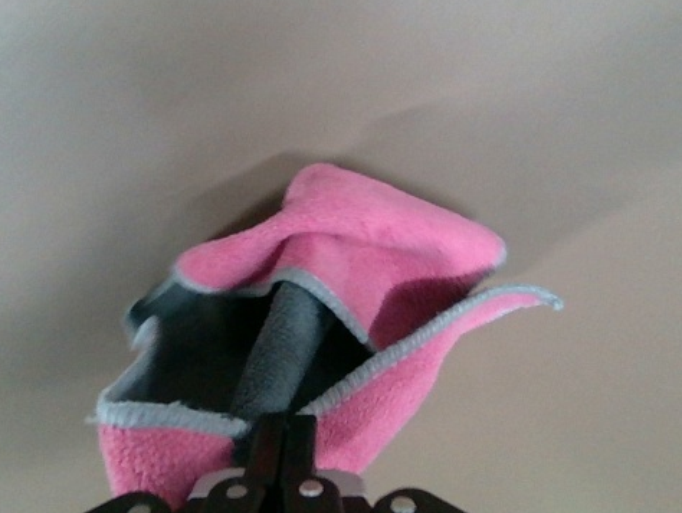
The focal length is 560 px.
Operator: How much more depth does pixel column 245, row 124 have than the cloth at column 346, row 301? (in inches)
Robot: 1.2 inches
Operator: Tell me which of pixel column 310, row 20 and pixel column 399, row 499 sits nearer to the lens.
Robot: pixel column 399, row 499
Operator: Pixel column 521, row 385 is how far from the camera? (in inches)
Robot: 12.8 inches
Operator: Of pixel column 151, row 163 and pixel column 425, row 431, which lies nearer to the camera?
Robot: pixel column 151, row 163
